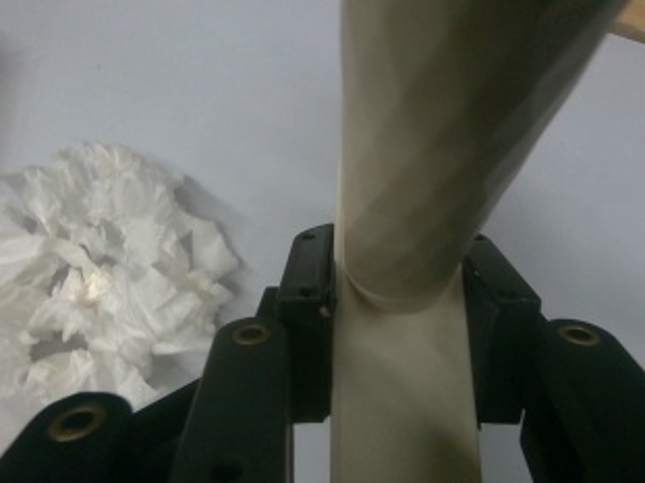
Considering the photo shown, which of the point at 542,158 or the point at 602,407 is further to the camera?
the point at 542,158

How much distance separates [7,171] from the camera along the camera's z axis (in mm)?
240

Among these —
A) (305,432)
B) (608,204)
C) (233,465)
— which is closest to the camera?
(233,465)

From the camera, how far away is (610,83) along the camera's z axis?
0.730 feet

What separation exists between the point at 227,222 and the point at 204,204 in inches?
0.64

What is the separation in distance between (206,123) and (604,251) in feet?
0.657

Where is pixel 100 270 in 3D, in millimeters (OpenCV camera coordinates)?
(-95, 13, 198)

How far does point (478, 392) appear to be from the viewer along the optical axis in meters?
0.081

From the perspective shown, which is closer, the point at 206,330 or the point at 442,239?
the point at 442,239

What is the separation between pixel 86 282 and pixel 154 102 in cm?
10.9

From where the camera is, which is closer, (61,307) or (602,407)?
(602,407)

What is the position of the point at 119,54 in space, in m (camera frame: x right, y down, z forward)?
(-0.119, -0.110, 0.269)

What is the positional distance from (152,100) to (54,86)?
63mm

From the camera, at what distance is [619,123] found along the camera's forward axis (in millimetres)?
212

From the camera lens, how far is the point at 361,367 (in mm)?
81

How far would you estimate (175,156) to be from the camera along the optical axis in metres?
0.232

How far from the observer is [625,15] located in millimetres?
267

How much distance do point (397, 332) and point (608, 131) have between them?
0.628ft

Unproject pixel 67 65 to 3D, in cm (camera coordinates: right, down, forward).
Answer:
(-14.9, -10.4, 27.0)

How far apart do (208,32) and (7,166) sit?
0.132 m

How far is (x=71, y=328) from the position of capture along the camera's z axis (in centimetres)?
18.3

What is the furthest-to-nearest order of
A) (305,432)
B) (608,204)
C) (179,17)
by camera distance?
(179,17), (608,204), (305,432)

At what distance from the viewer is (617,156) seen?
0.672ft
